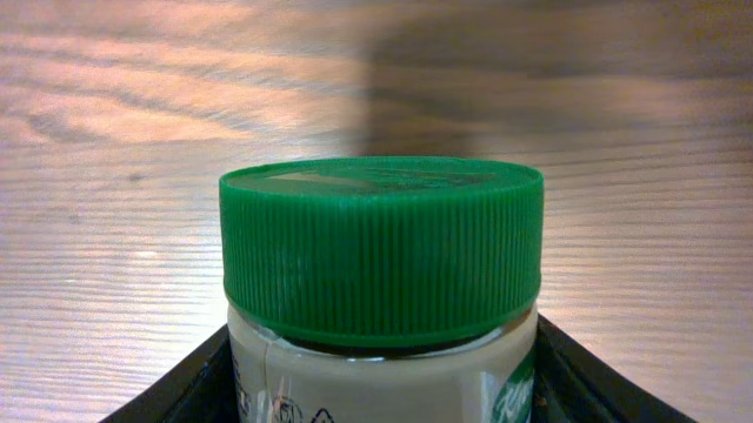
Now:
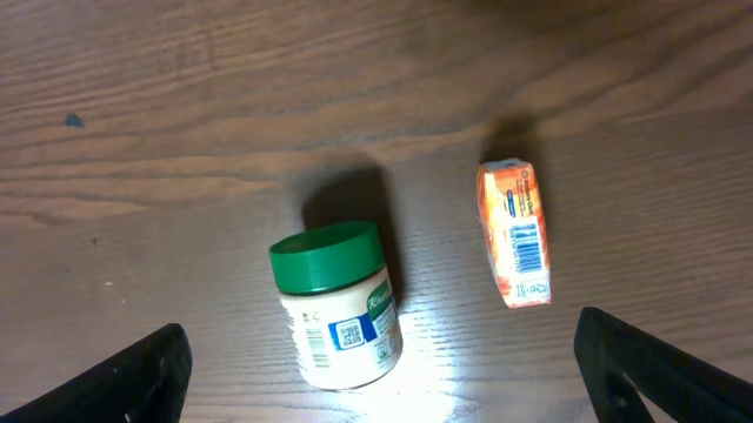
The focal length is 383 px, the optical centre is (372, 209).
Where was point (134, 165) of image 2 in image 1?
[236, 57]
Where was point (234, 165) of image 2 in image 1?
[421, 84]
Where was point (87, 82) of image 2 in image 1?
out of view
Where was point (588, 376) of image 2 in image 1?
on the gripper
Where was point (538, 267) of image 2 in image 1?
out of view
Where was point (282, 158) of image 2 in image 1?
[511, 86]
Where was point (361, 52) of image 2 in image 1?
out of view
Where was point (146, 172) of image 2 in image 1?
[255, 73]
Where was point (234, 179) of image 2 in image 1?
[415, 109]
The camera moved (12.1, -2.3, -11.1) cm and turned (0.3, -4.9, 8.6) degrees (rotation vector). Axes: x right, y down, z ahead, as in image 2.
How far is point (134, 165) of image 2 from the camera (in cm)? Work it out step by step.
Match in image 1: (236, 57)
Lens distortion: small
With the camera's turn undone = (236, 57) rotated by (-0.3, 4.9, -8.6) degrees = (252, 83)
Disparity in x = 252 - 134 = 118 px
Pixels from centre = 252 - 372 = -120 px
Depth = (focal length * move right - pixels from centre * move ahead) / disparity = (383 * 12.1 - (-120) * (-11.1)) / 118 = (4634.3 - 1332) / 118 = 3302.3 / 118 = 28.0 cm
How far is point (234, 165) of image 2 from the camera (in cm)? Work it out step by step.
Match in image 1: (421, 84)
Lens distortion: small
With the camera's turn undone = (421, 84) rotated by (-0.3, 4.9, -8.6) degrees = (435, 76)
Disparity in x = 435 - 234 = 201 px
Pixels from centre = 435 - 372 = 63 px
Depth = (focal length * move right - pixels from centre * move ahead) / disparity = (383 * 12.1 - 63 * (-11.1)) / 201 = (4634.3 - (-699.3)) / 201 = 5333.6 / 201 = 26.5 cm
